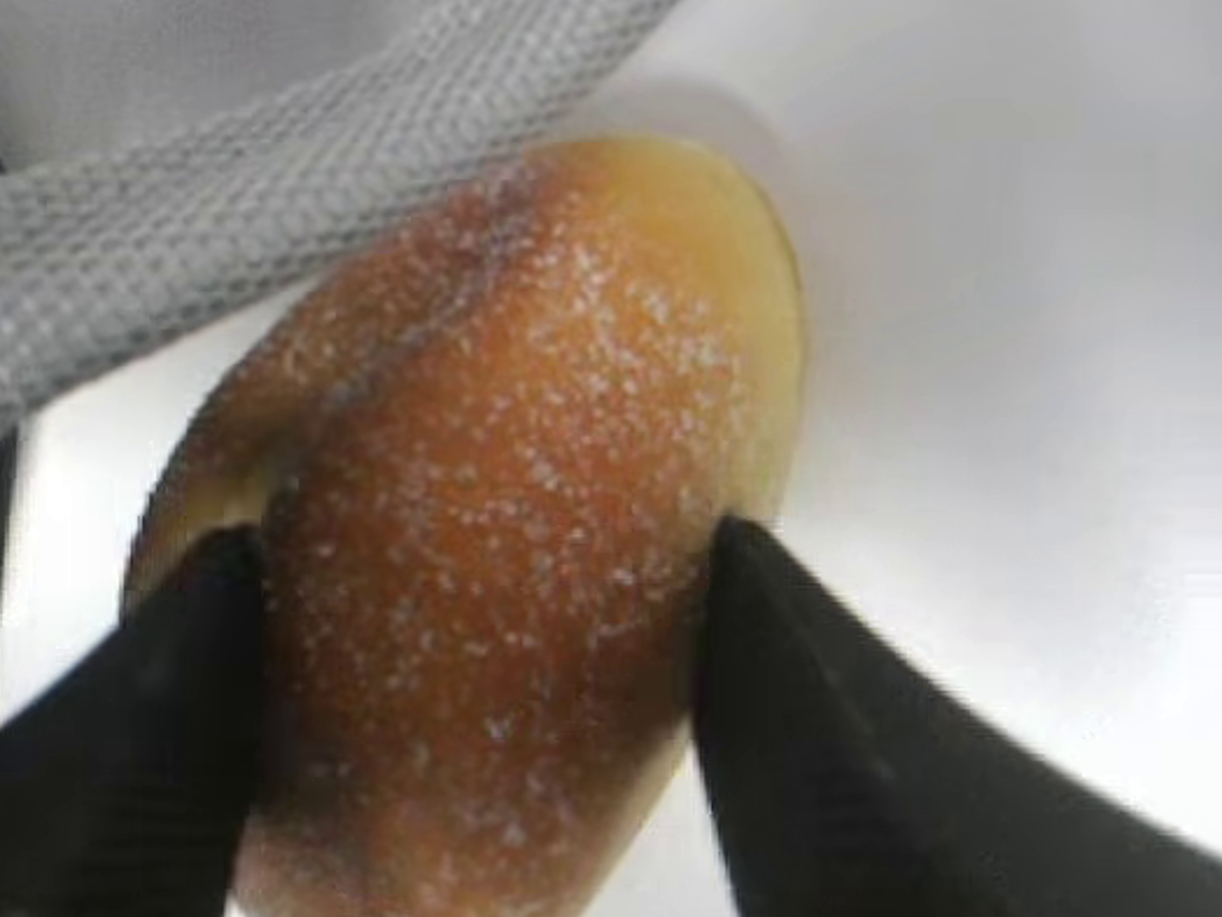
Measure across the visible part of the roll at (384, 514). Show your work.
Real size: about 5.4 cm
Edges: (185, 439), (691, 631)
Apparent size = sqrt((691 - 185)^2 + (631 - 439)^2) = 541 px
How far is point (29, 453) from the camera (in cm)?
24.7
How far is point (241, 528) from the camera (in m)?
0.116
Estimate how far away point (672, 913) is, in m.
0.178
